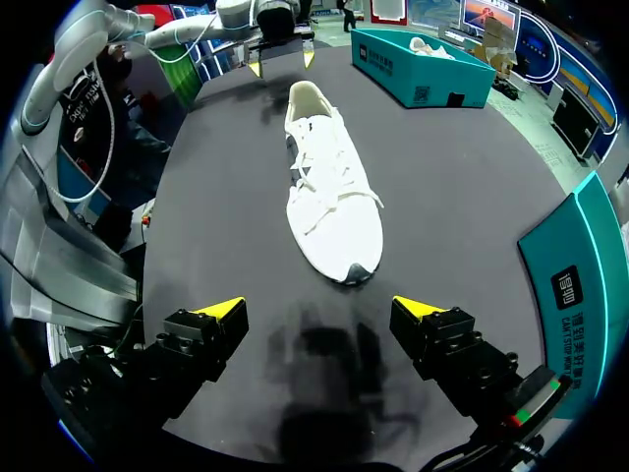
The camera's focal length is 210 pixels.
(1) how far the point at (308, 231) from the point at (324, 399)
Use inches.
Solution: 7.6in
(2) the depth at the point at (443, 70)? Use inches.
Solution: 11.7in
(3) What is the depth value of the point at (324, 399)? Use inches.
Solution: 6.8in
